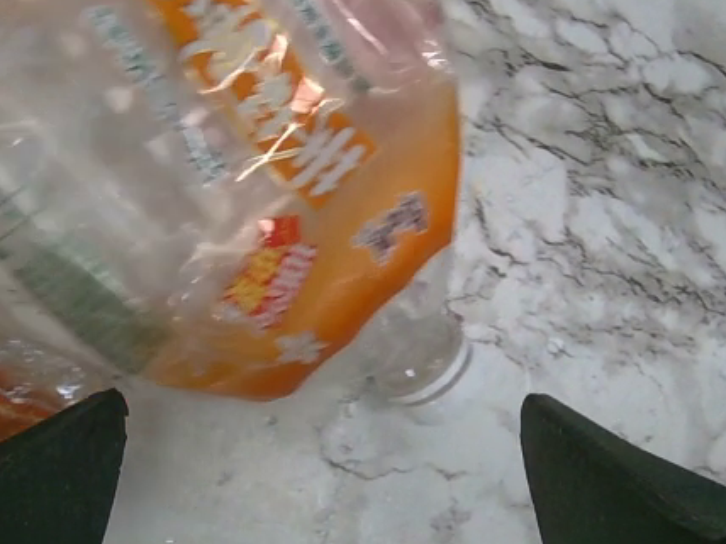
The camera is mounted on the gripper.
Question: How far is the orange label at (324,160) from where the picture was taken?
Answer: 0.149m

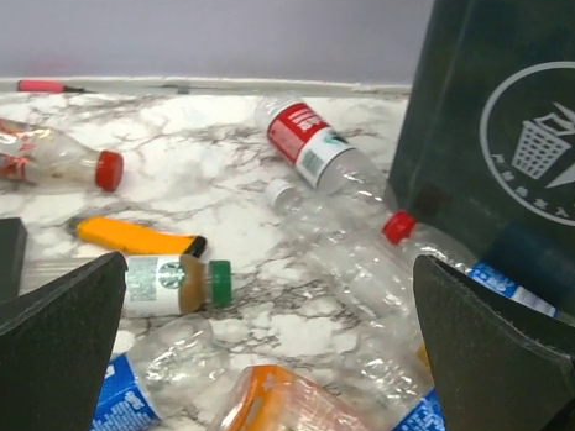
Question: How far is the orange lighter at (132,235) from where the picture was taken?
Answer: 0.468m

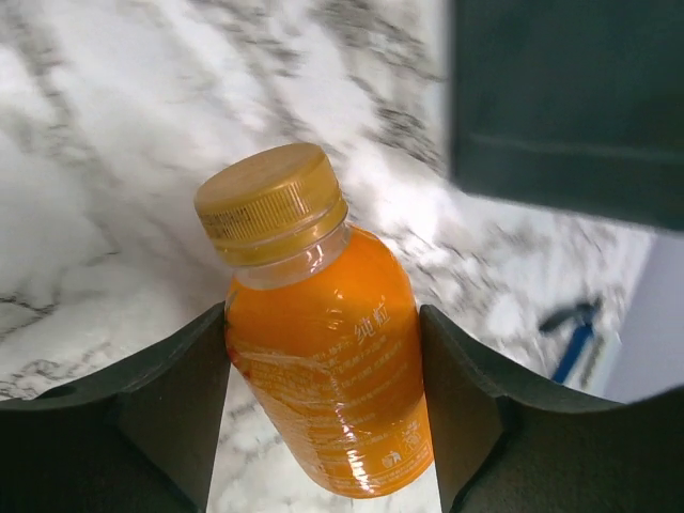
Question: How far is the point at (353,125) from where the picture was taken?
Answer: 0.214m

